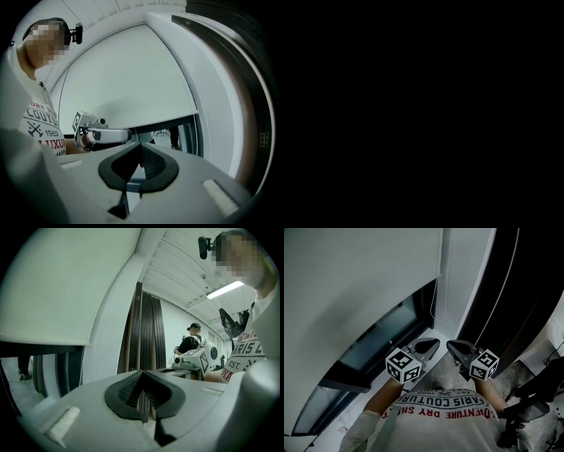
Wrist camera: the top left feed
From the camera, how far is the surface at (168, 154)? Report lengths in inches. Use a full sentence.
The distance between the lens and the surface at (168, 154) is 2.5 inches.
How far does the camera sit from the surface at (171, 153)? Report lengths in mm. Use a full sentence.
The surface at (171, 153) appears at a camera distance of 67 millimetres.
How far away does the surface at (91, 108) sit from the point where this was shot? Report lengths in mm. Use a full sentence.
The surface at (91, 108) sits 423 millimetres from the camera.
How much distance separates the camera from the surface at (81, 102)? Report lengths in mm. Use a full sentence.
Along the camera's viewing axis, the surface at (81, 102) is 445 millimetres out.
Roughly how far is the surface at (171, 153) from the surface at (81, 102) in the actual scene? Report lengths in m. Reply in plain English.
Straight-line distance, the surface at (171, 153) to the surface at (81, 102): 0.677 metres.
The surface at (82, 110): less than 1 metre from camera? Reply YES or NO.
YES
